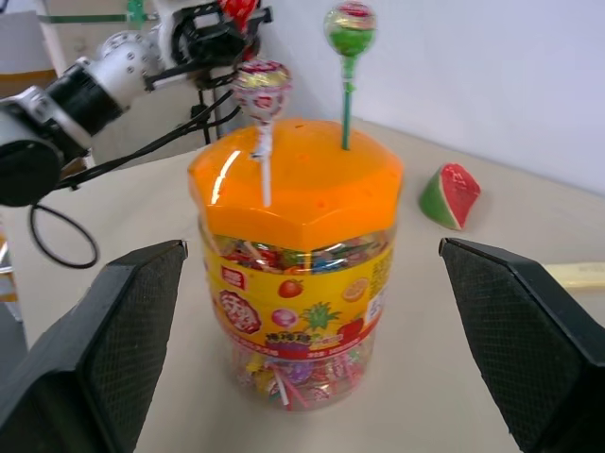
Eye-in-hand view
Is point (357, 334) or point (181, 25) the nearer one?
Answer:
point (357, 334)
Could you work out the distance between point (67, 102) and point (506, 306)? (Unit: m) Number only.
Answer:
0.354
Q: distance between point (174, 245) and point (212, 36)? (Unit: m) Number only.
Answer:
0.272
